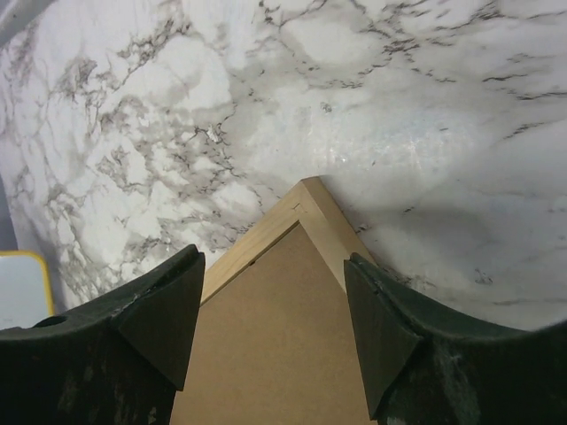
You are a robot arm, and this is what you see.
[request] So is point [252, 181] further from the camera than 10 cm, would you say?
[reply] Yep.
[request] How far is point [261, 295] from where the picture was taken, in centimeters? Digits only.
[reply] 23
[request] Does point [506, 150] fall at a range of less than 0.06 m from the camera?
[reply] Nope.
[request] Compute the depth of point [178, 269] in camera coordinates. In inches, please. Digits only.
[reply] 5
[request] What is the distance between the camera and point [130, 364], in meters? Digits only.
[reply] 0.08
